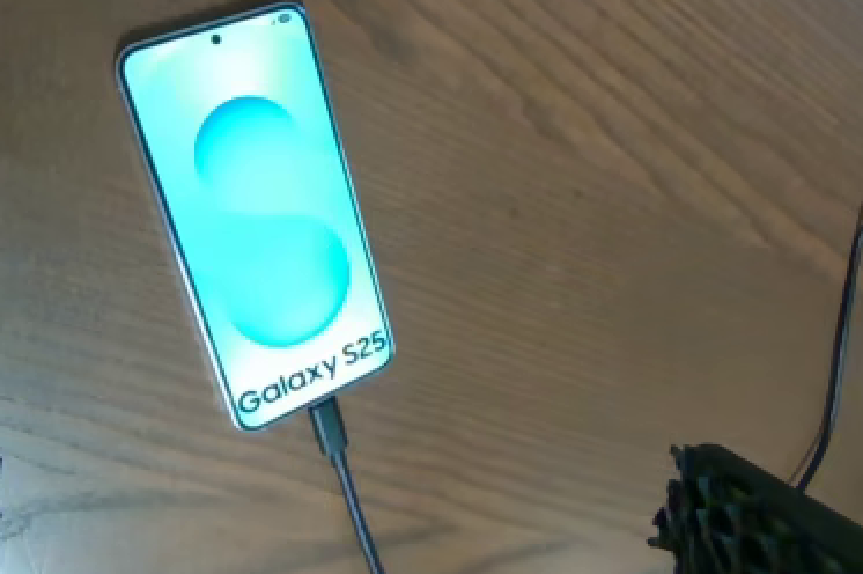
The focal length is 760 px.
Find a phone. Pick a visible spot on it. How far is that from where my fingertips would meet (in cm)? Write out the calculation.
Where the fingertips would meet: pixel (323, 487), depth ≈ 9.5 cm
Phone: pixel (223, 77), depth ≈ 25.3 cm
Ahead = object depth - fingertip depth = 25.3 - 9.5 = 15.8 cm
Right of the fingertips ≈ -3.5 cm
Down from the fingertips ≈ -8.2 cm
Straight-line distance = √(ahead² + right² + down²) = √(15.8² + (-3.5)² + (-8.2)²) = 18.1 cm
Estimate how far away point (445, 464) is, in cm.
33.4
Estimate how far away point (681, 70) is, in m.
0.37
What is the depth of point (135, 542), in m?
0.27
